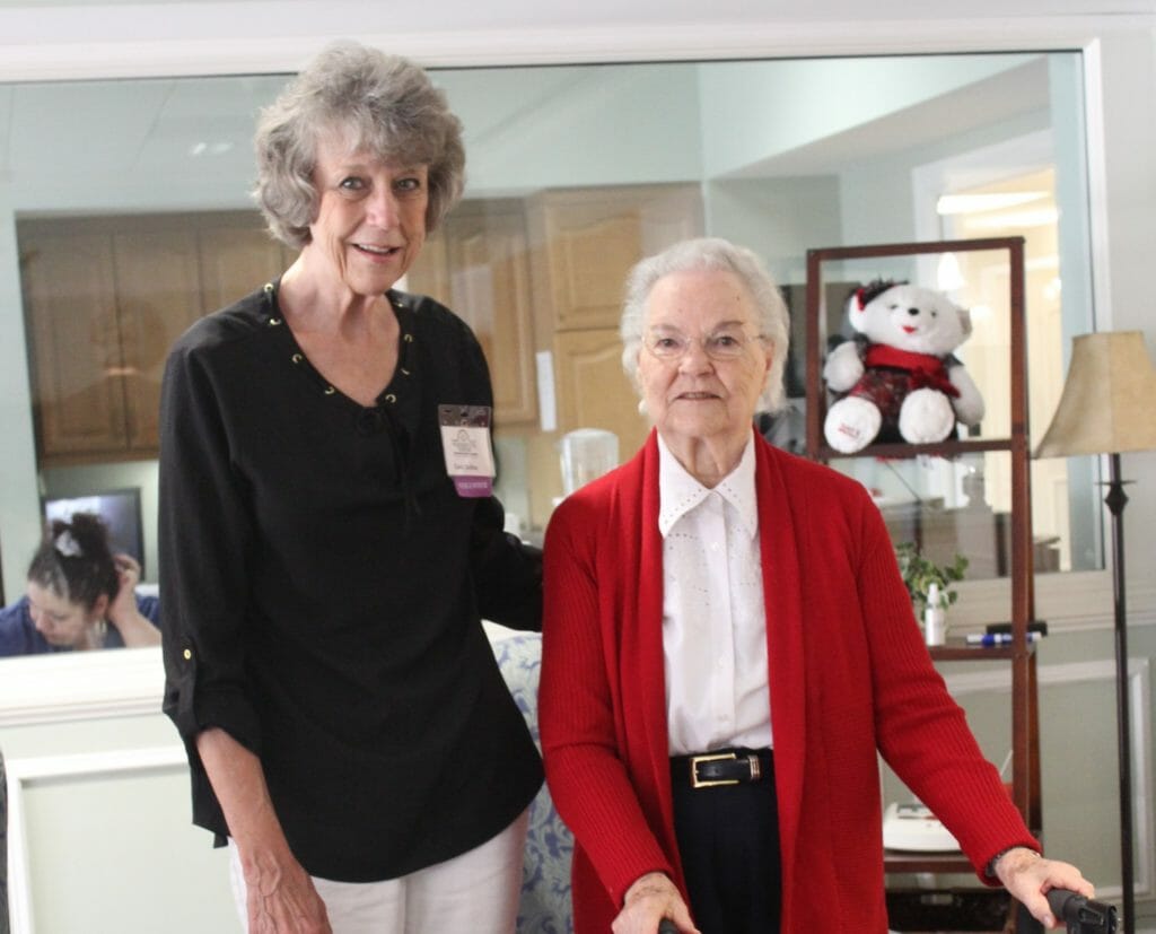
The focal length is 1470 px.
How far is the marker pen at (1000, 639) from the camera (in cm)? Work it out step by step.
Opposite edges: (966, 641), (1041, 638)
Actual size across the view ≈ 15.5 cm
Apparent size = √((1041 − 966)² + (641 − 638)²) = 75 px
Distance from the camera = focal length × actual size ÷ apparent size = 1470 × 15.5 ÷ 75 = 303.8 cm
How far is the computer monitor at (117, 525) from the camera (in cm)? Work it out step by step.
Opposite edges: (43, 520), (143, 520)
Actual size across the view ≈ 21.9 cm
Apparent size = 143 − 43 = 100 px
Distance from the camera = focal length × actual size ÷ apparent size = 1470 × 21.9 ÷ 100 = 321.9 cm
